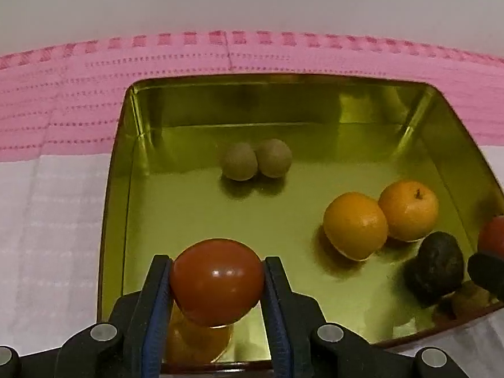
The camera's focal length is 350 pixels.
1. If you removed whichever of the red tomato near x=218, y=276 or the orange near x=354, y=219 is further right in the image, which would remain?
The red tomato.
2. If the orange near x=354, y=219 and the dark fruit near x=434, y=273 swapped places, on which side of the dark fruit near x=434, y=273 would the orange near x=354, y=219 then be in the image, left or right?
Right.
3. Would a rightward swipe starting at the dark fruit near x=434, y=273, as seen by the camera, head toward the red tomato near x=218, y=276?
No.
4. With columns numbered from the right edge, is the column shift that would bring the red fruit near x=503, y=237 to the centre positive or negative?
Positive.
